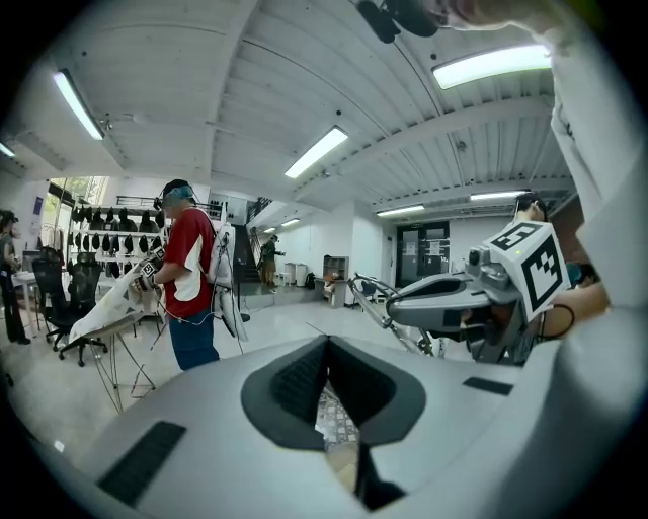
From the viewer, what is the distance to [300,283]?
15.516ft

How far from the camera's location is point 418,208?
2.81 m

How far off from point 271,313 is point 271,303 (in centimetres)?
47.3

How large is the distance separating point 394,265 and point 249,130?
5.11 m

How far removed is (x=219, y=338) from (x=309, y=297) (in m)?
2.53

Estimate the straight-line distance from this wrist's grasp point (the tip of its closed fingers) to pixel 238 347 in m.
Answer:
2.11

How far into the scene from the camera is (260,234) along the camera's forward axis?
5370 millimetres

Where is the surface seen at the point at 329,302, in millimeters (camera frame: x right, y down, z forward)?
(170, 1094, 3787)

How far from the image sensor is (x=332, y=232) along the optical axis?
4.13 meters

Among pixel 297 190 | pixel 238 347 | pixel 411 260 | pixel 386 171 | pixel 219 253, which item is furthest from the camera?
pixel 411 260

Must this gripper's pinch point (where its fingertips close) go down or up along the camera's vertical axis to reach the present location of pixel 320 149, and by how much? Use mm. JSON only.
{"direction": "up", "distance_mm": 1318}

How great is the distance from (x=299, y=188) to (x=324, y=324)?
2976mm

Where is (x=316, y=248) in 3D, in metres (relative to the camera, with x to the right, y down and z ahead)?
(-0.195, -0.321, 4.582)

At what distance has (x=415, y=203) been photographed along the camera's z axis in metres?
3.12

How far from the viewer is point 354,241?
145.99 inches

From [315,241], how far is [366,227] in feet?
5.15

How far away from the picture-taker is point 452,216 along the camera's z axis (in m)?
3.42

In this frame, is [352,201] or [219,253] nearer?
[219,253]

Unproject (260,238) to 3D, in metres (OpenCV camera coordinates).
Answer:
(-2.292, -0.768, 5.388)

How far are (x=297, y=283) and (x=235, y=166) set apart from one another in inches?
138.69

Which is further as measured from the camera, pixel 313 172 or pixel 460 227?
pixel 460 227

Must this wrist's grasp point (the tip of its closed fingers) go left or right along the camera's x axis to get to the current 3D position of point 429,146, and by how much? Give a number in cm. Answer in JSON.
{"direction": "right", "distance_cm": 149.0}

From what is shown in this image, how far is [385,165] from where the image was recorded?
7.463 ft

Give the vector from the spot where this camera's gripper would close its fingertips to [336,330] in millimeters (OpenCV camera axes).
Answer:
(219, 1124, 2265)

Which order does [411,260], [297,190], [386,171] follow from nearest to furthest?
1. [386,171]
2. [297,190]
3. [411,260]

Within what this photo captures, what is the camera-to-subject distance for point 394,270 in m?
4.90

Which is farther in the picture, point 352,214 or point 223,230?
point 352,214
